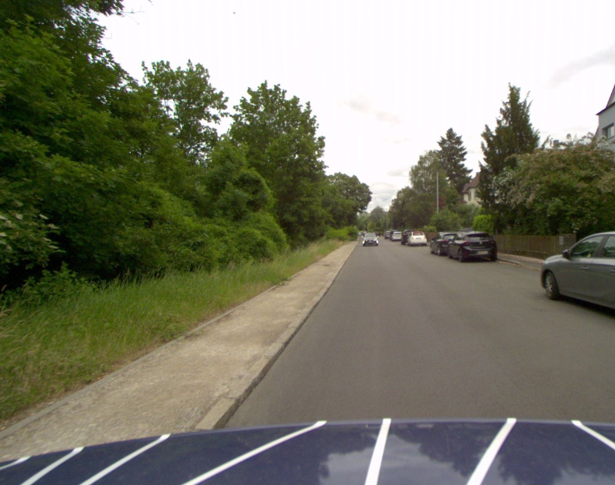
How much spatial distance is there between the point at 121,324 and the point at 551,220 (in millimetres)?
14990

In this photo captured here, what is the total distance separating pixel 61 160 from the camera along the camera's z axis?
8.10 meters

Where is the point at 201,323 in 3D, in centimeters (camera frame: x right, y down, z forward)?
(-175, 142, 708)

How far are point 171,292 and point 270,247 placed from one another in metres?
10.8

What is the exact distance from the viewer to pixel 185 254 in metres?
11.4

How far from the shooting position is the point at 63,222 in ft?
30.8

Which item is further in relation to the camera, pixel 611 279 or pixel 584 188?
pixel 584 188

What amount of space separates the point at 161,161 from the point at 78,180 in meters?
14.8

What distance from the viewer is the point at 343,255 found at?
84.1 ft

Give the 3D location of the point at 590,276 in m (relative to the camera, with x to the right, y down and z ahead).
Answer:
(4.78, 0.58, 5.38)

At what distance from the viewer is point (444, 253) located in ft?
72.7

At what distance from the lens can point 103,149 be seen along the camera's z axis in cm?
904

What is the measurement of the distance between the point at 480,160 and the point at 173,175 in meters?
16.6

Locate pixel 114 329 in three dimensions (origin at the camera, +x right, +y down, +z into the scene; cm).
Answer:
(-248, 117, 570)

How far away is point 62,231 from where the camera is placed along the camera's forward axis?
30.8 feet

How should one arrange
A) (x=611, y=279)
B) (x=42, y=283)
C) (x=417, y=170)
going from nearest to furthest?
(x=611, y=279)
(x=42, y=283)
(x=417, y=170)

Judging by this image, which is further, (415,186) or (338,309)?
(415,186)

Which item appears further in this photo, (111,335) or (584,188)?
(584,188)

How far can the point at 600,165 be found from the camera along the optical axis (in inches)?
498

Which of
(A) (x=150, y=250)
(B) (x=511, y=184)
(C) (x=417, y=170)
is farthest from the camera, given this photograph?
(C) (x=417, y=170)

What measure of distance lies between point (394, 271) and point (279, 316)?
8333 millimetres

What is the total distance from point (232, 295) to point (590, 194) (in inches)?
516

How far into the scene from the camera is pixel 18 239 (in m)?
6.34
